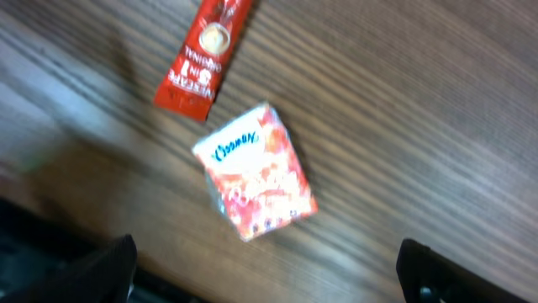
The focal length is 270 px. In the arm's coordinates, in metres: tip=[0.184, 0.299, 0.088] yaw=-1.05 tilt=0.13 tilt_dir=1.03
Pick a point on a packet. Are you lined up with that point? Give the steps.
Packet: at (245, 154)
Where the gripper would land: (274, 171)
Gap right in the picture: about -0.015 m
Gap up in the picture: about 0.011 m
Picture right, in the arm's axes = (cos(yaw), sin(yaw)) = (cos(-1.05), sin(-1.05)) = (0.498, -0.867)
Picture up, in the arm's axes = (-sin(yaw), cos(yaw)) = (0.867, 0.498)
Move = gap right * picture right + gap up * picture up = -0.015 * (0.498, -0.867) + 0.011 * (0.867, 0.498) = (0.002, 0.018) m
Target = tip + move = (0.184, 0.299) + (0.002, 0.018) = (0.186, 0.317) m
Length of the move = sqrt(0.002^2 + 0.018^2) = 0.018 m
Lined up (within 0.02 m)? 0.018 < 0.02, so yes
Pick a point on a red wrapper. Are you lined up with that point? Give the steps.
Red wrapper: at (186, 96)
Where the gripper would land: (274, 171)
Gap right in the picture: about -0.057 m
Gap up in the picture: about 0.042 m
Picture right, in the arm's axes = (cos(yaw), sin(yaw)) = (cos(-1.05), sin(-1.05)) = (0.498, -0.867)
Picture up, in the arm's axes = (-sin(yaw), cos(yaw)) = (0.867, 0.498)
Move = gap right * picture right + gap up * picture up = -0.057 * (0.498, -0.867) + 0.042 * (0.867, 0.498) = (0.008, 0.070) m
Target = tip + move = (0.184, 0.299) + (0.008, 0.070) = (0.192, 0.369) m
Length of the move = sqrt(0.008^2 + 0.070^2) = 0.070 m
Lined up (within 0.02 m)? 0.070 >= 0.02, so no
